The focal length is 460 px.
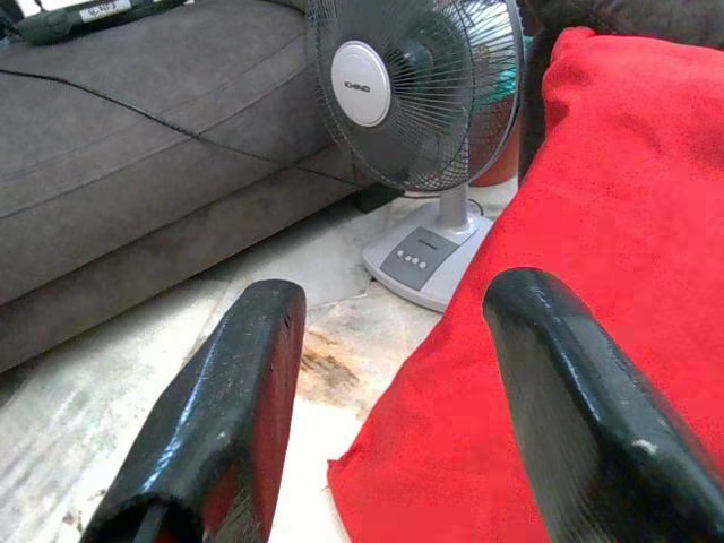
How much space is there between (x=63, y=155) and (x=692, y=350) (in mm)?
690

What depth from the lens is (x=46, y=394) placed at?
29.95 inches

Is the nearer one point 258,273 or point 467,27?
point 467,27

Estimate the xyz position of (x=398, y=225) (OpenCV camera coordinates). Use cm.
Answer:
(6.7, -8.6, 89.4)

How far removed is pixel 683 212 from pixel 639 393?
271mm

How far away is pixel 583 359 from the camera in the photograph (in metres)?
0.066

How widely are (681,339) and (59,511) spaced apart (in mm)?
748

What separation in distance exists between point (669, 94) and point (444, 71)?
0.286 metres

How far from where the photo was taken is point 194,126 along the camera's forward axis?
65.1 centimetres

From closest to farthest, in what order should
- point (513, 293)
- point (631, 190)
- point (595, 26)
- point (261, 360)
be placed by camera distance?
point (261, 360) → point (513, 293) → point (631, 190) → point (595, 26)

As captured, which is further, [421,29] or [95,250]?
[95,250]

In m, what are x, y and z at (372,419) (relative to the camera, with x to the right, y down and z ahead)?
(0.010, 0.169, 0.524)

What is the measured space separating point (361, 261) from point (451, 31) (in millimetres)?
482

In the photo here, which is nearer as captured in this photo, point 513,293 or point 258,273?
point 513,293

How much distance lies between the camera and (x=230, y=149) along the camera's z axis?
2.277 feet

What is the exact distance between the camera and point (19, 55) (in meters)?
0.654

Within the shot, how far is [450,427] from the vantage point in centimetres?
38.8

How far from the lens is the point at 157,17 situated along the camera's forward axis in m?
0.731

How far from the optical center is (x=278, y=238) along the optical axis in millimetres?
980

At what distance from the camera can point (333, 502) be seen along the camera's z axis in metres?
0.588

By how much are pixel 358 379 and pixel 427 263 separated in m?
0.233

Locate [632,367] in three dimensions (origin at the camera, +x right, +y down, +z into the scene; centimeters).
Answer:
(3.9, 1.4, 6.6)

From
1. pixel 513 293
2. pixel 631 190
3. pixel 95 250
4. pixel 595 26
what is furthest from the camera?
pixel 95 250
